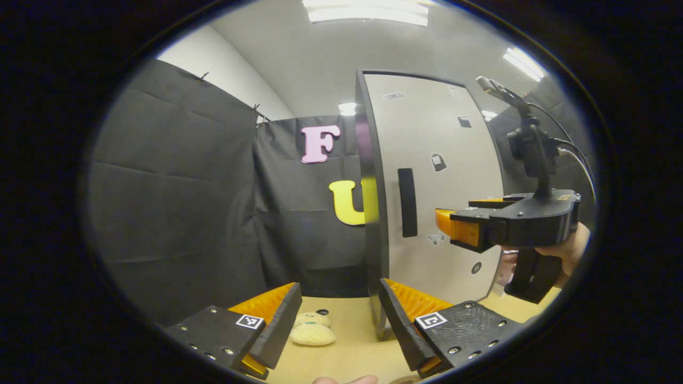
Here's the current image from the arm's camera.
Where along the depth axis is the handle at (x=407, y=202), counting from the camera? If something is missing from the image, reply null.
The handle at (x=407, y=202) sits about 306 mm away.
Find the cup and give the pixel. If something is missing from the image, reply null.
null
